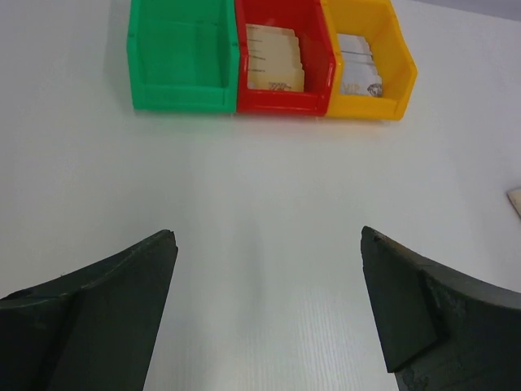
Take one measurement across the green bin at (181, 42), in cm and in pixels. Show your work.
Actual size ≈ 12.1 cm
Edges: (128, 56), (238, 56)
Apparent size = 238 - 128 = 110 px
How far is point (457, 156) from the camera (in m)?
0.485
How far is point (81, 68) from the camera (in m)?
0.397
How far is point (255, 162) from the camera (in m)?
0.402
